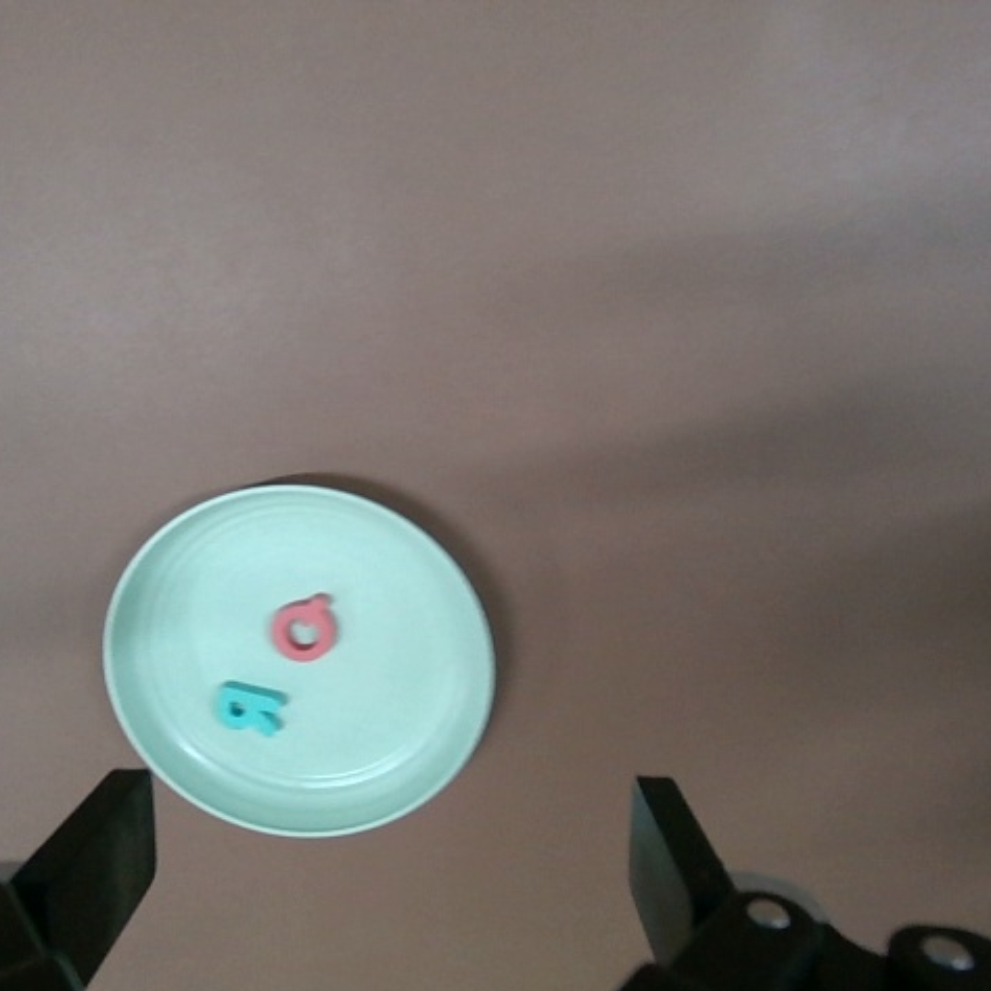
**If a plan requires the teal letter to be right of the gripper in the camera view, is that requirement met?
A) no
B) yes**
A)

**A puck slides from the teal letter horizontally toward the right border of the image. Will it go over the image's central vertical line?
A) yes
B) no**
A)

